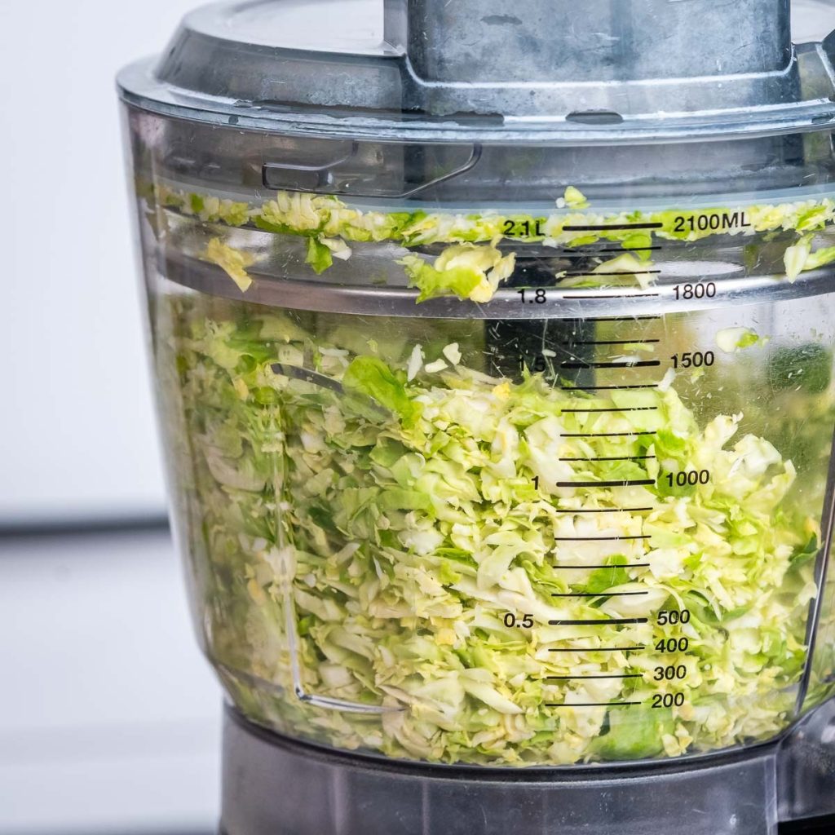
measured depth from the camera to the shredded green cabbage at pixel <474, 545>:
41 cm.
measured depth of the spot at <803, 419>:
42 cm.
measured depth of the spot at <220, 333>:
44 cm.
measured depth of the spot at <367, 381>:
41 cm.
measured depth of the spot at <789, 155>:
40 cm.
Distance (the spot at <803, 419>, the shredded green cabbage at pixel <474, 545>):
8 cm.
